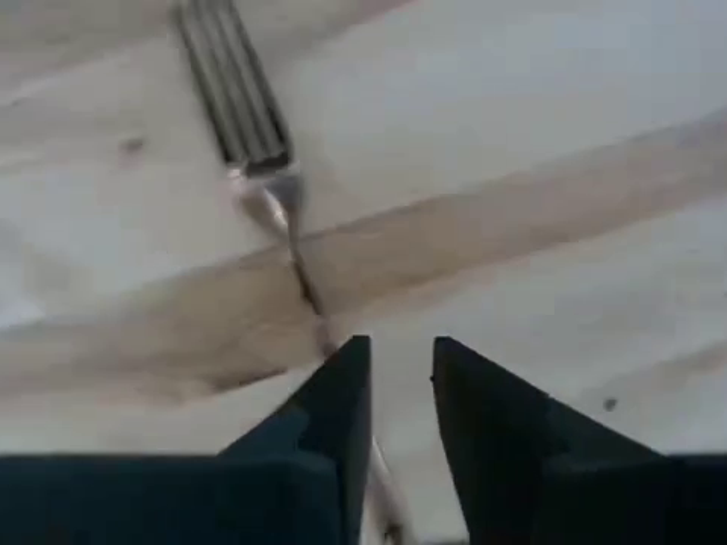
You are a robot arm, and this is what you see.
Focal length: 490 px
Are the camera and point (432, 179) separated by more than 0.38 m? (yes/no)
no

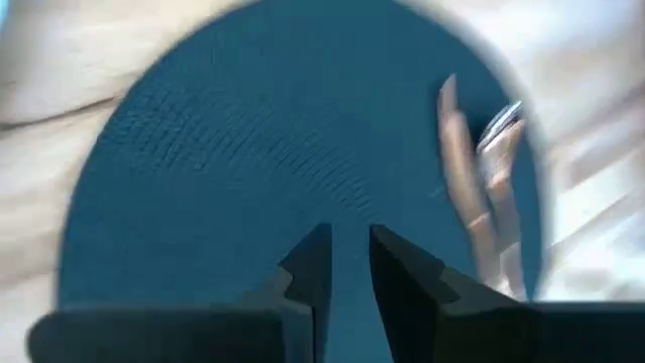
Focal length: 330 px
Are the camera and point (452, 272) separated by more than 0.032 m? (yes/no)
yes

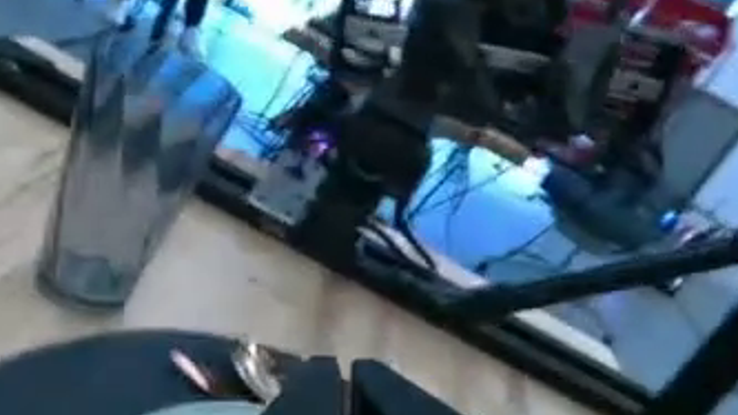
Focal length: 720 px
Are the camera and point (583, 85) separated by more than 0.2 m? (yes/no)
yes

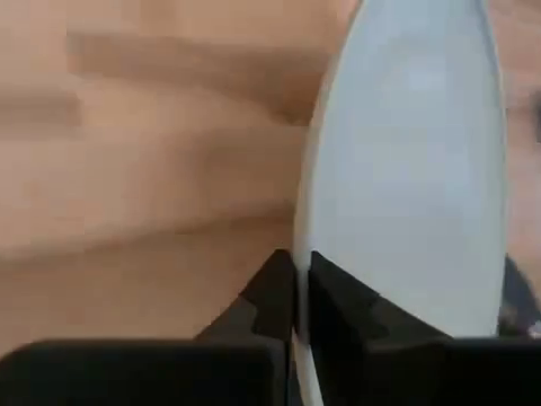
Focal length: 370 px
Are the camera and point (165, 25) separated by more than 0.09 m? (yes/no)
yes

